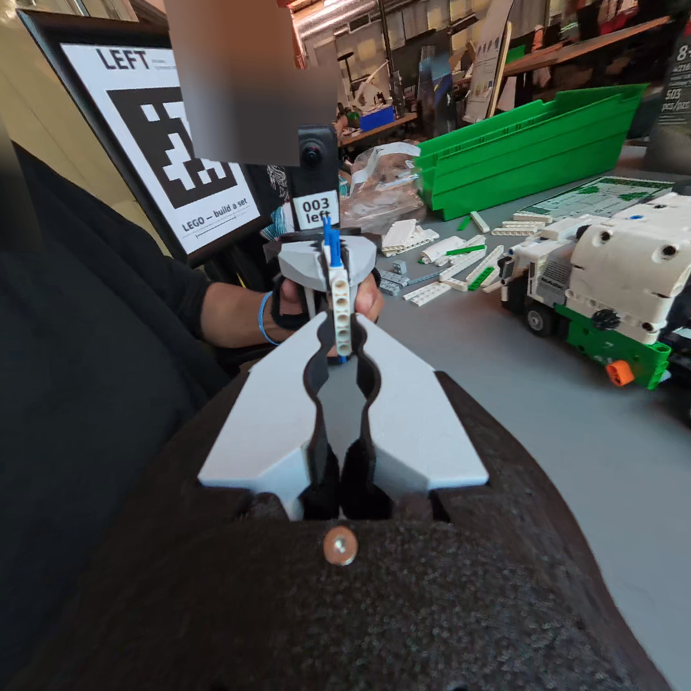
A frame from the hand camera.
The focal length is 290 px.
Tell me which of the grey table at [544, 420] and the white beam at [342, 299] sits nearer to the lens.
white beam
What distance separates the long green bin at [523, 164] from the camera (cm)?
44.9
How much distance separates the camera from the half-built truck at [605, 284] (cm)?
17.5
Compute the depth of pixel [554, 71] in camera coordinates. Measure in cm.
454.2
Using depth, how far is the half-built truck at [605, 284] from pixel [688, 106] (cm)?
40.6
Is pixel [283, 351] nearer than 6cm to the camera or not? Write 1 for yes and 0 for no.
0
